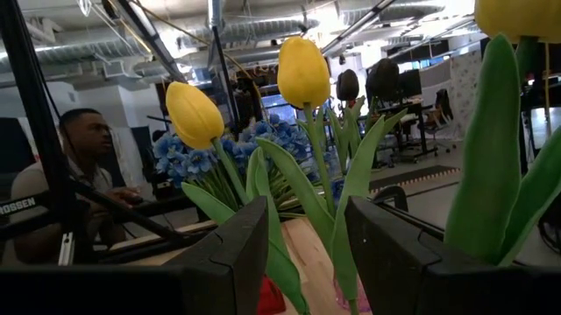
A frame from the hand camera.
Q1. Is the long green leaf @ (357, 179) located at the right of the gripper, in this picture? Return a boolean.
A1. true

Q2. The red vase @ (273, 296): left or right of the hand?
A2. left

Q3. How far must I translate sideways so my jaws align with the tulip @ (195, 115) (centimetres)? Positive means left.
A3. 7.1

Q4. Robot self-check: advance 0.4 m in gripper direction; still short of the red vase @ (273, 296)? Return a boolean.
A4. false

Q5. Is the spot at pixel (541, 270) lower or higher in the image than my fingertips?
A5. lower

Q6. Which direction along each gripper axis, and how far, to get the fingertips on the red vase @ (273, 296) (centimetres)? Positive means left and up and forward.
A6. 2.5, -28.1, 22.4

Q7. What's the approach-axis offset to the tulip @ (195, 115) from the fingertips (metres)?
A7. 0.098

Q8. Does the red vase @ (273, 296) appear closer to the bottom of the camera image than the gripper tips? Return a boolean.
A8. true

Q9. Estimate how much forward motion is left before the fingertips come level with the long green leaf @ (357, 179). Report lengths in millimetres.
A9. 68

